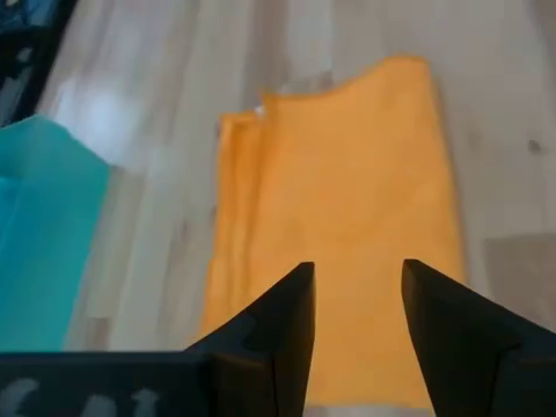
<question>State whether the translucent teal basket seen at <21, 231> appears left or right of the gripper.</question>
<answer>It's left for the translucent teal basket seen at <21, 231>.</answer>
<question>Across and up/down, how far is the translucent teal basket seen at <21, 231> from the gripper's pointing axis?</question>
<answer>The in-plane displacement from the gripper axis to the translucent teal basket seen at <21, 231> amounts to 230 millimeters to the left and 50 millimeters down.</answer>
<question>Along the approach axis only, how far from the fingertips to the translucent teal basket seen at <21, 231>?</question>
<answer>Close to 152 millimeters.</answer>
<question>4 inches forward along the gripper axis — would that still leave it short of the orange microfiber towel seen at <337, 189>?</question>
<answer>Yep</answer>
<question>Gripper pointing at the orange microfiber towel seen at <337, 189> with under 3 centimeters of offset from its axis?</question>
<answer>Yep</answer>
